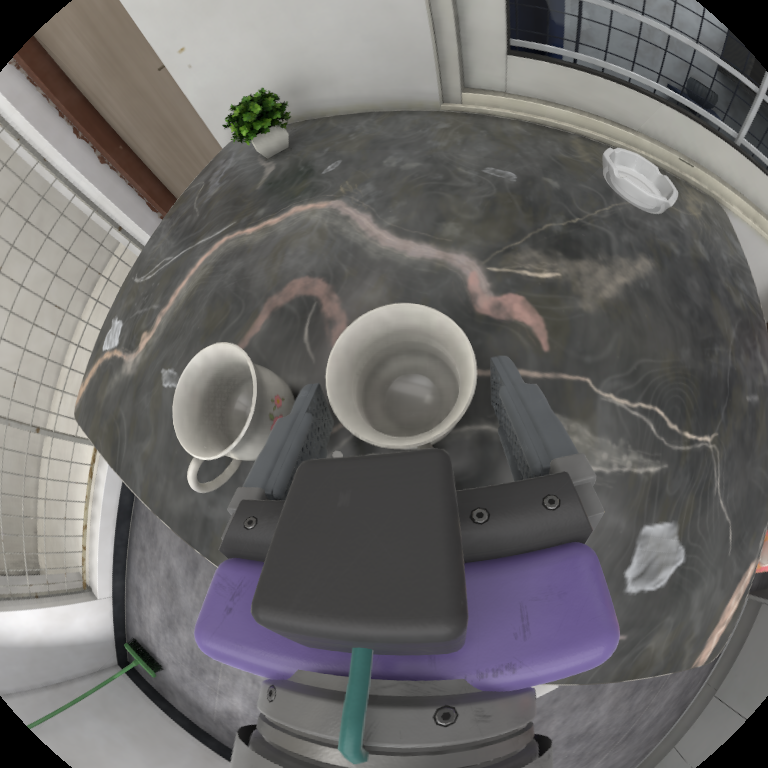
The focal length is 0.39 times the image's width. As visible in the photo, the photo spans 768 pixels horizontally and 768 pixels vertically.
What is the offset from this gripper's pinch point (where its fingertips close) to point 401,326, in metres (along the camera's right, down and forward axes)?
(-0.003, -0.034, -0.005)

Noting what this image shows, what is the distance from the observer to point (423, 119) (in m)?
0.297

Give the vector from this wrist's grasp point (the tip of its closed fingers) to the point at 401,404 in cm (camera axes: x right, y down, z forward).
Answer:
(-0.1, 0.9, 3.2)

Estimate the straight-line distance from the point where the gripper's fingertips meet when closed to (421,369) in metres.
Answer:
0.038

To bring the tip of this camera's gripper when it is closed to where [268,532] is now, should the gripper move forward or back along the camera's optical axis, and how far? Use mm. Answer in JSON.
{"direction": "back", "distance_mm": 89}

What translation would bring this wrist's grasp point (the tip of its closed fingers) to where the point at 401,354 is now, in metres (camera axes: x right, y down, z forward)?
(-0.001, -0.023, 0.031)

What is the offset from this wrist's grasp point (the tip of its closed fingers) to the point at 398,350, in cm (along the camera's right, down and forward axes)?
(-0.3, -2.5, 2.7)

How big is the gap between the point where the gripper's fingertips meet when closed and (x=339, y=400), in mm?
39

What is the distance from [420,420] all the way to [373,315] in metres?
0.076

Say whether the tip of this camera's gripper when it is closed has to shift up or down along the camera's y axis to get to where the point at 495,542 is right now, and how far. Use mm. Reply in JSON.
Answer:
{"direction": "down", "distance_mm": 30}

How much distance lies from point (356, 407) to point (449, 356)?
2.26 inches

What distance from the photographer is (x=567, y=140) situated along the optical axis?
245 mm

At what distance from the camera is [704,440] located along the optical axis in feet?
0.447

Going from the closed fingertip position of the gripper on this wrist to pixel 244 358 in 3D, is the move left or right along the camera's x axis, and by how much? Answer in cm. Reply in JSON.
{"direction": "left", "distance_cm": 9.1}

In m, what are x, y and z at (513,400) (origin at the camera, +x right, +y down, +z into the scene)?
(0.051, 0.007, 0.110)

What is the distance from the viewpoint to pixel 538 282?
0.200 m

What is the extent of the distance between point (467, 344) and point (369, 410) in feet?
0.264

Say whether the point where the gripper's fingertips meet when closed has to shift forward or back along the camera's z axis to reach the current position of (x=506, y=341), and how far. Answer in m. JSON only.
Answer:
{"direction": "forward", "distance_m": 0.035}

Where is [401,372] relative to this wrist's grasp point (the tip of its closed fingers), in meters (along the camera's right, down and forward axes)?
(-0.001, -0.012, 0.036)

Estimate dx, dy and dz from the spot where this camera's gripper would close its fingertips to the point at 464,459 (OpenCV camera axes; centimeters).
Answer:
(3.8, 4.3, 2.0)
